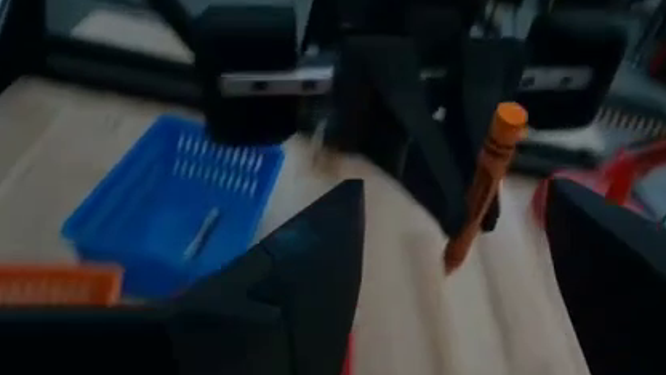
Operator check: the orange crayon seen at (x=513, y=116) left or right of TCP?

right

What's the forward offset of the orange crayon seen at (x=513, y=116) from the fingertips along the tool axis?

roughly 3.7 centimeters

